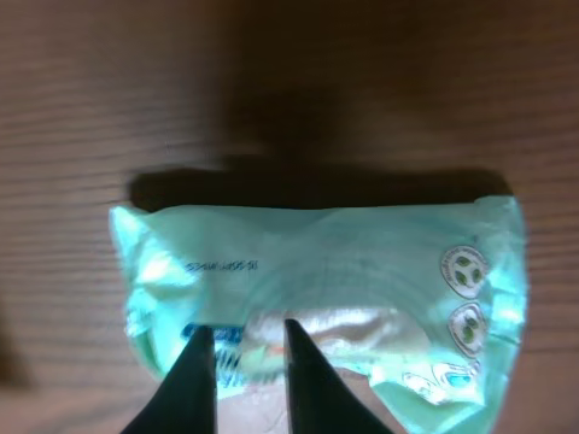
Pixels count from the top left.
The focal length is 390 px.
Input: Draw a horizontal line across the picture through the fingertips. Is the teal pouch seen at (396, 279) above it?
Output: Yep
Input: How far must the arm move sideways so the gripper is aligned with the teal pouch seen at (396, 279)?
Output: Right by 0.041 m
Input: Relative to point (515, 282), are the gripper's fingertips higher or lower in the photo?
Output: Lower
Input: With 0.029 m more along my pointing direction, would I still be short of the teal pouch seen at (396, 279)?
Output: Nope
